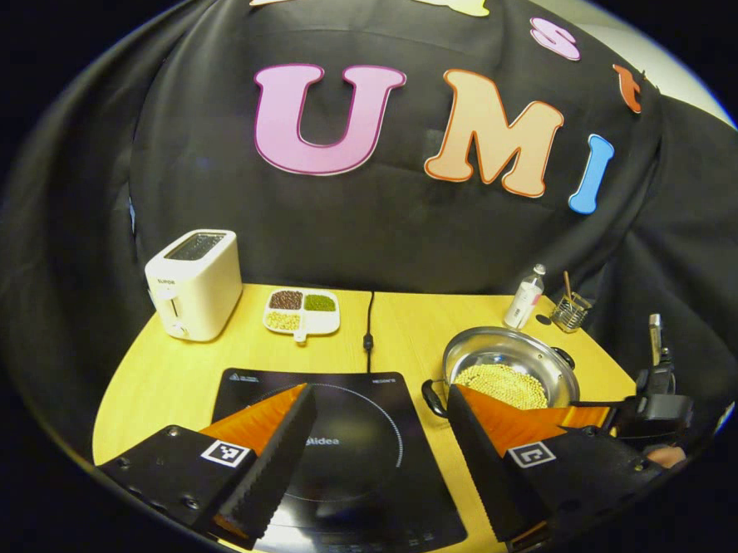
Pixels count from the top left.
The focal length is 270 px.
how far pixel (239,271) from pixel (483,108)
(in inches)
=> 26.5 in
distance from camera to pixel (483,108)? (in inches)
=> 16.7 in
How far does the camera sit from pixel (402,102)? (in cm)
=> 42.5 cm
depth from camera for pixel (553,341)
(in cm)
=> 54.8 cm
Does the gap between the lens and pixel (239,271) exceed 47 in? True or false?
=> false
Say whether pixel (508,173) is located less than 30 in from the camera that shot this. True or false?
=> true
